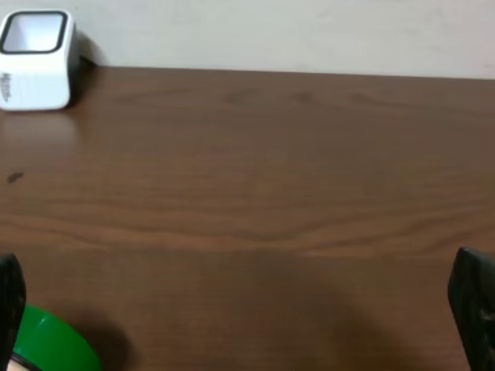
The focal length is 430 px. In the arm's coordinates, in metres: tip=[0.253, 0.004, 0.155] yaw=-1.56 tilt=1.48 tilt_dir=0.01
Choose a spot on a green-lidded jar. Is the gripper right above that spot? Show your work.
Green-lidded jar: pixel (51, 346)
Going straight down, the gripper lands: below the picture
Gap right in the picture ~ -0.079 m
Gap up in the picture ~ 0.053 m
Picture right, in the arm's axes = (cos(yaw), sin(yaw)) = (cos(-1.56), sin(-1.56)) = (0.011, -1.000)
Picture up, in the arm's axes = (-sin(yaw), cos(yaw)) = (1.000, 0.011)
Move = gap right * picture right + gap up * picture up = -0.079 * (0.011, -1.000) + 0.053 * (1.000, 0.011) = (0.052, 0.080) m
New position = tip + move = (0.253, 0.004) + (0.052, 0.080) = (0.305, 0.084) m
Length of the move = sqrt(0.052**2 + 0.080**2) = 0.095 m
Lined up (within 0.02 m)? 0.095 >= 0.02, so no
